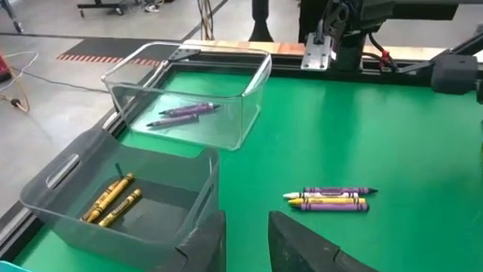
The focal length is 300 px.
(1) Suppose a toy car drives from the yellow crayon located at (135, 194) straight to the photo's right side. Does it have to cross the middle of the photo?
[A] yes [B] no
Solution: [A]
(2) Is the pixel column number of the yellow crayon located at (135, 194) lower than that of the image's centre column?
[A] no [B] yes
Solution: [B]
